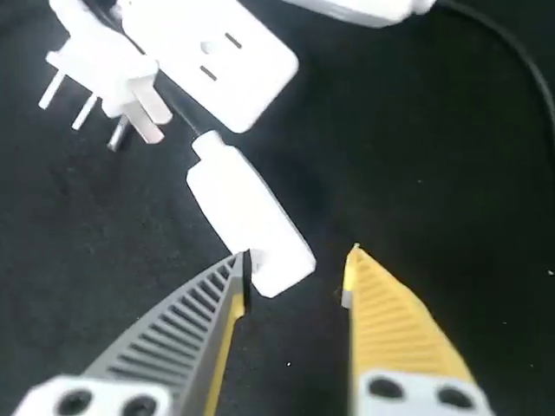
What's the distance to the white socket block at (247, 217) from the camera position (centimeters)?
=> Approximately 12.2 cm
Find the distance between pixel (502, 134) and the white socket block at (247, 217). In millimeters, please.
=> Approximately 96 mm
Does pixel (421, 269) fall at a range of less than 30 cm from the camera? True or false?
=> True
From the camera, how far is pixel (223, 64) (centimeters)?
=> Approximately 11.8 cm
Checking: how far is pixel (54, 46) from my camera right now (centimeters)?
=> Approximately 13.6 cm
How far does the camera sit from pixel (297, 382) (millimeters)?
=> Approximately 172 mm
